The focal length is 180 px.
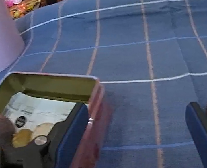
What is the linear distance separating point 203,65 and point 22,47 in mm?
370

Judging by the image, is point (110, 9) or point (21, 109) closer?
point (21, 109)

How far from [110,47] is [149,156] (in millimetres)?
194

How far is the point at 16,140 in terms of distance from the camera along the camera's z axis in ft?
0.555

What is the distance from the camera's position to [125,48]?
0.281 metres

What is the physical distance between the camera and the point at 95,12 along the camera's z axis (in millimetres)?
331

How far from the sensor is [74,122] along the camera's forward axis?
9.8 cm

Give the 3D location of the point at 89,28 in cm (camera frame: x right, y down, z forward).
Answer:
(-3.0, -10.9, 33.4)

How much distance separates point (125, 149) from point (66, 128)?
3.60 inches

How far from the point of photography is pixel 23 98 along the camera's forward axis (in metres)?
0.245

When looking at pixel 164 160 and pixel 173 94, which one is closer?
pixel 164 160

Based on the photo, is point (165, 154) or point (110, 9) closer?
point (165, 154)

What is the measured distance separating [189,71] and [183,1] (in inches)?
6.47

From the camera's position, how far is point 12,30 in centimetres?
33.8

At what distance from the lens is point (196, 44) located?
0.808 feet

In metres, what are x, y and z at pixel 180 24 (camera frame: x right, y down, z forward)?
(0.139, -0.107, 0.281)

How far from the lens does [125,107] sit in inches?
7.84
